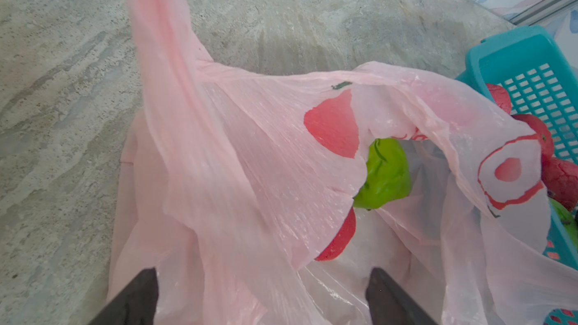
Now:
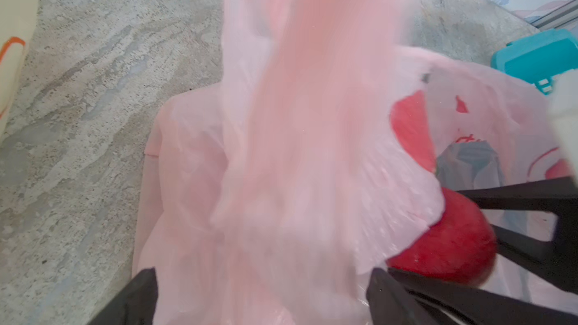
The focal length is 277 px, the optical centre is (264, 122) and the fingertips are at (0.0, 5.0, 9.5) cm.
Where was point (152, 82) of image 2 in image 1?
[127, 88]
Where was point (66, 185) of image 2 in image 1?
[38, 196]
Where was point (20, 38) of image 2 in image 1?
out of view
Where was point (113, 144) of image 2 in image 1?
[87, 152]
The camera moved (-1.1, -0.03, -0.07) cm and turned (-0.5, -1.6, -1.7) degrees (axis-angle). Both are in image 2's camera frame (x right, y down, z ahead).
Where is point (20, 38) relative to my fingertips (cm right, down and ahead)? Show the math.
In image 1: out of view, so can't triangulate
Depth ≈ 12.0 cm
Right of the camera ≈ -10.6 cm
Down from the camera ≈ -3.4 cm
Offset = (right, down, depth) - fingertips = (-10.6, -3.4, 12.0) - (0.0, 5.0, 9.5) = (-10.6, -8.4, 2.5) cm
Between the fingers? no
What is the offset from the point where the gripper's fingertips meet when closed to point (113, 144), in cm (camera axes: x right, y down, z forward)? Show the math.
In image 1: (87, 152)
Lens distortion: small
Corrected for the turn = (87, 152) rotated by (0.5, 1.6, 1.7) degrees = (97, 144)
Disparity in x = 97 - 113 = -16 px
Pixels from centre = 97 - 264 = -167 px
Depth = (focal length × move right - pixels from centre × move ahead) / disparity = (277 × (-1.1) - (-167) × (-0.07)) / (-16) = (-304.7 - 11.69) / (-16) = -316.39 / (-16) = 19.8 cm
Right of the camera = (x - centre x) × depth / focal length = (113 - 264) × 19.8 / 277 = -10.8 cm
Down from the camera = (y - centre y) × depth / focal length = (144 - 122) × 19.8 / 277 = 1.6 cm
Offset = (right, down, depth) - fingertips = (-10.8, 1.6, 19.8) - (0.0, 5.0, 9.5) = (-10.8, -3.4, 10.3) cm
Between the fingers? no
